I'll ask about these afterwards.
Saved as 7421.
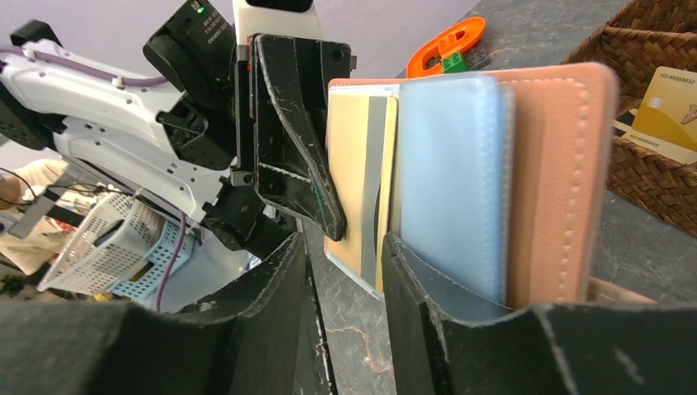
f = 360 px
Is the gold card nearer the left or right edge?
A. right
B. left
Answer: A
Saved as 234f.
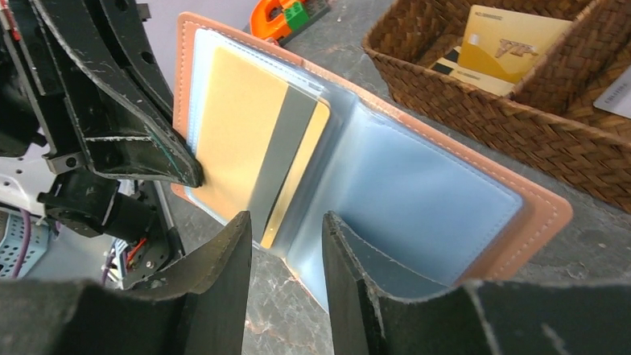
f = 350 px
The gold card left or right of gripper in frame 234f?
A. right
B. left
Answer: A
